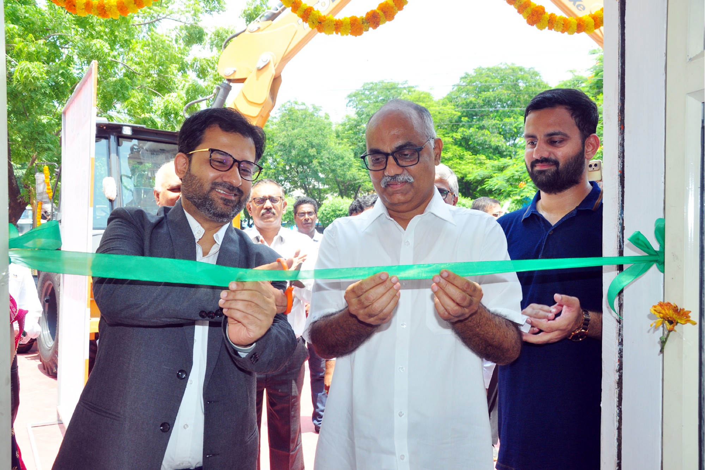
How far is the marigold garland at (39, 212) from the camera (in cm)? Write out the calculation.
Edges: (39, 201), (38, 225)
Real span: about 34.5 cm
Span in the image = sqrt((39 - 38)^2 + (225 - 201)^2) = 24 px
Focal length: about 510 px
Depth = focal length * real span / span in the image = 510 * 34.5 / 24 = 733.1 cm
